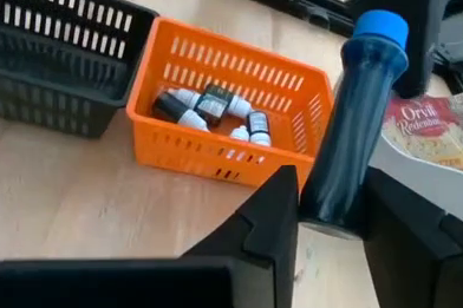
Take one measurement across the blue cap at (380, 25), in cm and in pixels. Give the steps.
Physical size ≈ 1.5 cm
Edges: (357, 19), (408, 34)
Size in the image = √((408 - 357)² + (34 - 19)²) = 53 px
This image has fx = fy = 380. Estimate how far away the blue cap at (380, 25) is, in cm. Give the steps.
Depth = focal length × physical size / size in the image = 380 × 1.5 / 53 = 10.8 cm
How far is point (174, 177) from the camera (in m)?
0.263
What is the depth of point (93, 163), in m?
0.244
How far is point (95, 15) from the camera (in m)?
0.288
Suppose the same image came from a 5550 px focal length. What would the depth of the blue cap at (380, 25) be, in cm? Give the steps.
Depth = focal length × physical size / size in the image = 5550 × 1.5 / 53 = 157.1 cm
